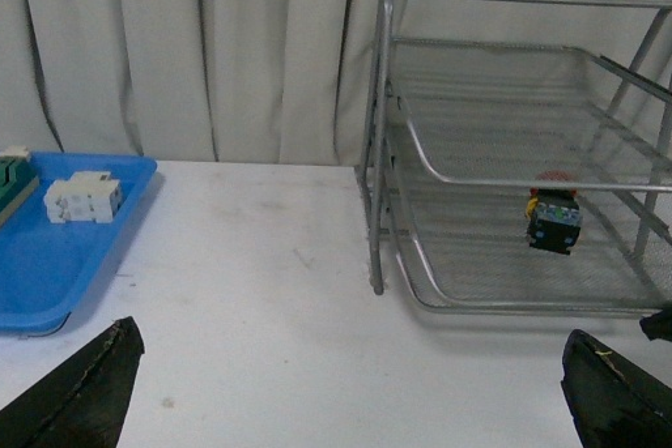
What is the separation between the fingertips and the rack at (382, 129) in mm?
Approximately 438 mm.
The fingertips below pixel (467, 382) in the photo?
No.
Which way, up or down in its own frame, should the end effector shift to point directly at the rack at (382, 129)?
Down.
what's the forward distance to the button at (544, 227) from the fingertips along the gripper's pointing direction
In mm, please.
Approximately 280 mm.
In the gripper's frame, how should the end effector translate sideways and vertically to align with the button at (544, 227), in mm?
Right by 191 mm, down by 149 mm.
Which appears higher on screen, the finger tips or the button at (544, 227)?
The button at (544, 227).
